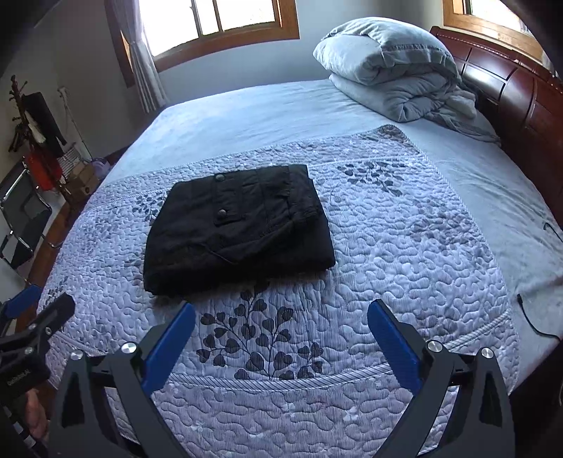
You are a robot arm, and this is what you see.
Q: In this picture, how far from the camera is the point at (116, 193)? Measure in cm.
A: approx. 61.6 cm
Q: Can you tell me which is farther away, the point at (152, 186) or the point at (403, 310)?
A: the point at (152, 186)
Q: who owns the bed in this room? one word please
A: unknown
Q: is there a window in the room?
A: yes, there's a wood-framed window at the back of the room.
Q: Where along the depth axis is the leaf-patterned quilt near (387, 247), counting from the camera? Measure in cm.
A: approx. 34.8 cm
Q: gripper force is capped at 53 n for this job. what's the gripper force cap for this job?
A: the gripper force is capped at 53 n.
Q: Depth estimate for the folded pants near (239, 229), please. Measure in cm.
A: approx. 31.8 cm
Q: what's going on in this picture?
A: a folded black garment is lying on a bed with a leaf-patterned quilted cover, with black and blue gripper fingers in the foreground and a bundled-up comforter near the headboard.
